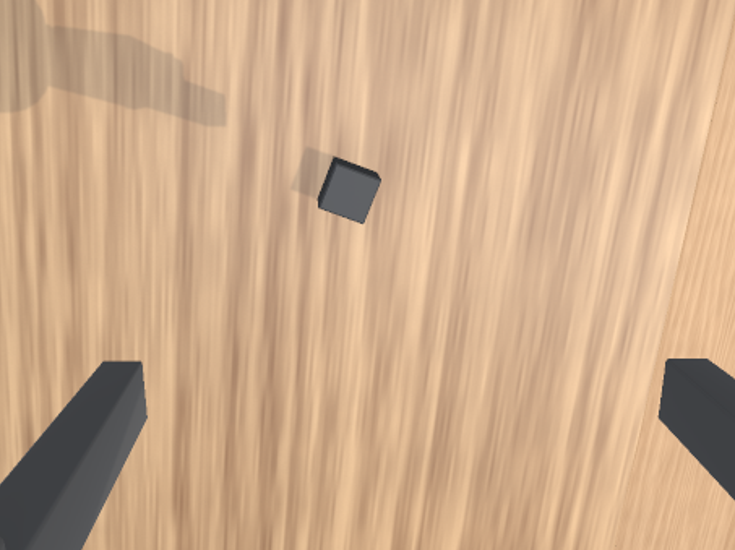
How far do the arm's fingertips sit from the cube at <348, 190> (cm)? 14.8 centimetres
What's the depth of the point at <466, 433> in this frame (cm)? 30.8 centimetres
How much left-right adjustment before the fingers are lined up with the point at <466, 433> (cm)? right by 5.8 centimetres
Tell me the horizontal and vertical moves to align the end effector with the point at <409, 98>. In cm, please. right by 2.2 centimetres, up by 4.4 centimetres
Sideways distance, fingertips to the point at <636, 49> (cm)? right by 11.9 centimetres
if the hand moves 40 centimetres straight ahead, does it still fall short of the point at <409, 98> no
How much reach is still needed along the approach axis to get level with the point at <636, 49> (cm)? 17.3 centimetres
